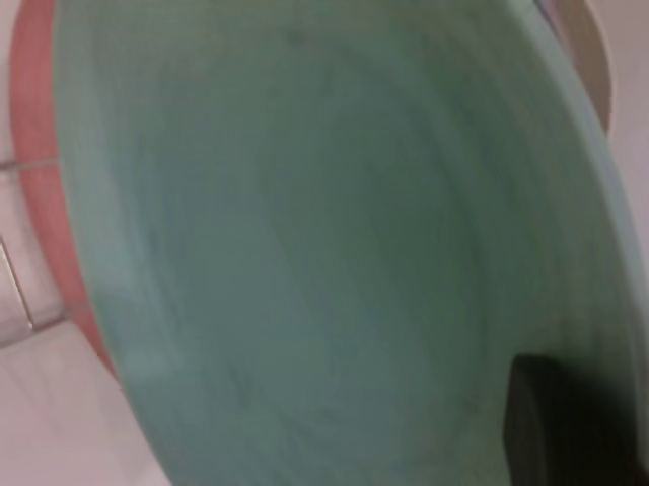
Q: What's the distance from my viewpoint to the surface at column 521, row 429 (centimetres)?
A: Depth: 11.2 cm.
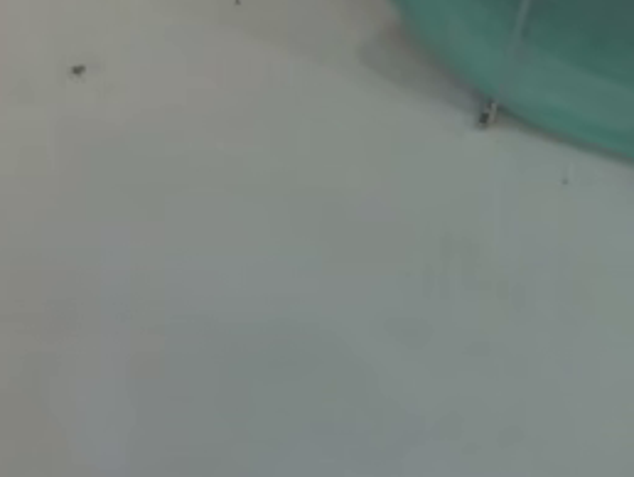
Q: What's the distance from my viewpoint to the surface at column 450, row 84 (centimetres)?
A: Depth: 55.6 cm.
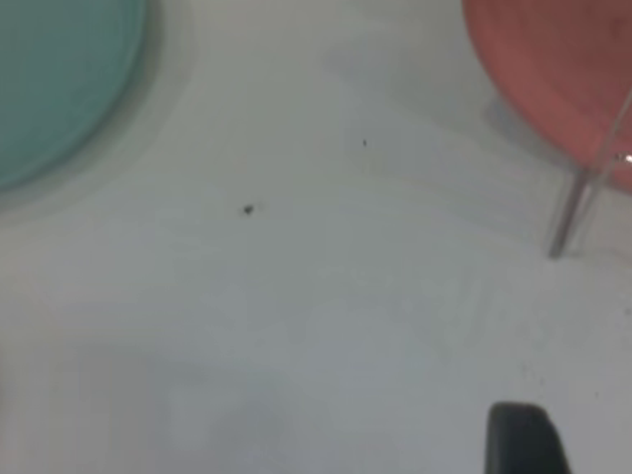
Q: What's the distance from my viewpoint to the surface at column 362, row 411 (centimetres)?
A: Depth: 38.0 cm.
